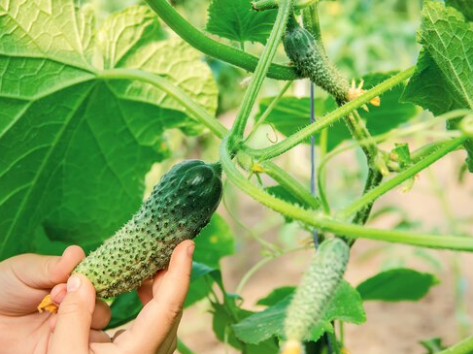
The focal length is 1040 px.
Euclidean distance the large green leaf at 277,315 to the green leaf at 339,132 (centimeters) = 17.0
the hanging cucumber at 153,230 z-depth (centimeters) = 52.6
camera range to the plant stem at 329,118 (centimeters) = 49.3
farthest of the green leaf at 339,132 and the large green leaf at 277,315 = green leaf
